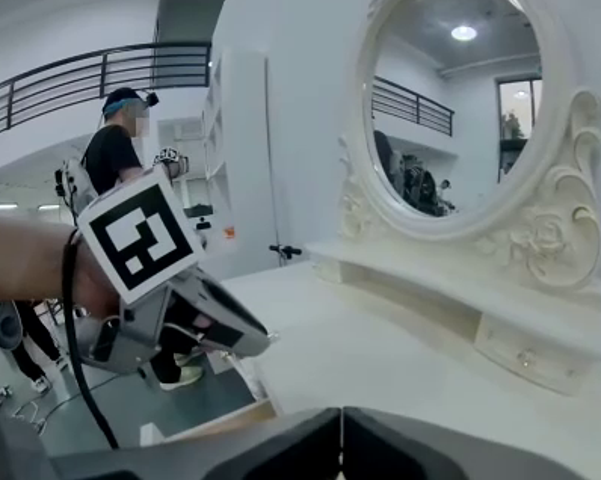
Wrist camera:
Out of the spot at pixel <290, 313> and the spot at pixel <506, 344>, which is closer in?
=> spot at pixel <506, 344>
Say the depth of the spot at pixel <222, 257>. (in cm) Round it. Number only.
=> 129
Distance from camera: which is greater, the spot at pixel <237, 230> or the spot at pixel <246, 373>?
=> spot at pixel <237, 230>
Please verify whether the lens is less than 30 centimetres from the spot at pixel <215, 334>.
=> Yes.
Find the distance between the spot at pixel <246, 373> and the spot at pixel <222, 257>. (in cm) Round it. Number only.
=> 98
